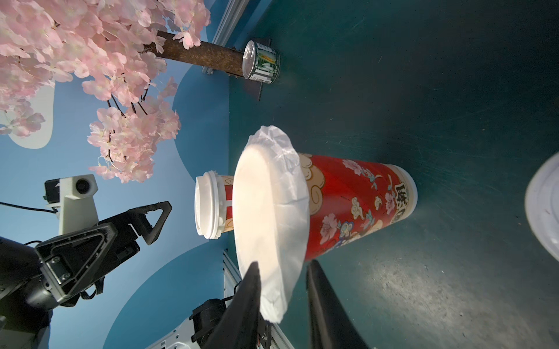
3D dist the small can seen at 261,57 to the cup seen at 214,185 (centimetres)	29.0
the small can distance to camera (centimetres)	41.9
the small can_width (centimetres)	8.9
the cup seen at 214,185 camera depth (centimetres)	26.4
